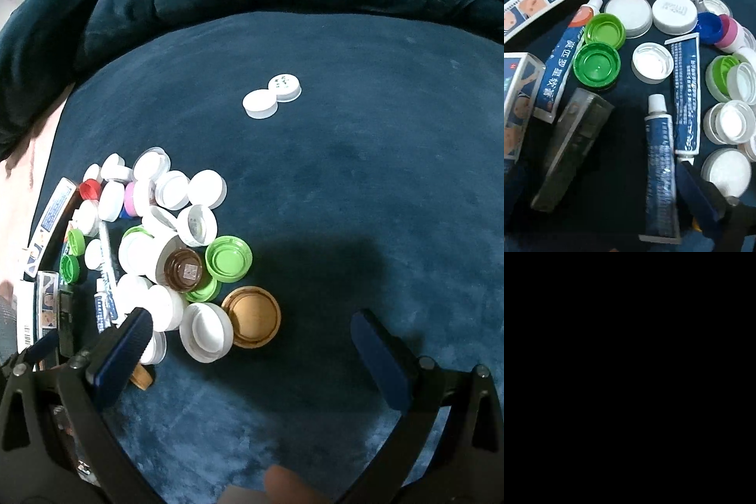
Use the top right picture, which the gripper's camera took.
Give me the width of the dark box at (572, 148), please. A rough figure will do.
About 1 in
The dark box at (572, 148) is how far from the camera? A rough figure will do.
About 4 in
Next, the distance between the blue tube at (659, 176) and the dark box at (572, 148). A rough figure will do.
About 2 in
